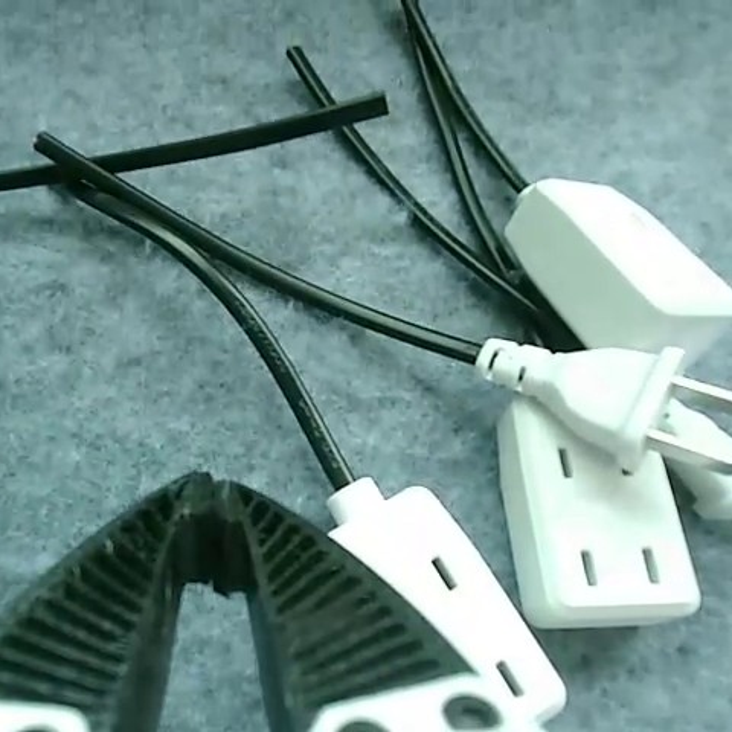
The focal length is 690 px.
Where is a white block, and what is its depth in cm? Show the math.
Position in the image: (618, 269)
Edges: (529, 187), (697, 356)
Size in the image = √((697 - 529)² + (356 - 187)²) = 238 px
Physical size ≈ 5.6 cm
Depth = focal length × physical size / size in the image = 690 × 5.6 / 238 = 16.2 cm
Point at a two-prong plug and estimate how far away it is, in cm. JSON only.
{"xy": [615, 398], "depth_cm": 13.8}
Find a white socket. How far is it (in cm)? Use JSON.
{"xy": [439, 587], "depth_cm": 13.9}
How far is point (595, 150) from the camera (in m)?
0.198
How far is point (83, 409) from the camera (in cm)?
17.4
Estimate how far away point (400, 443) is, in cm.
17.0
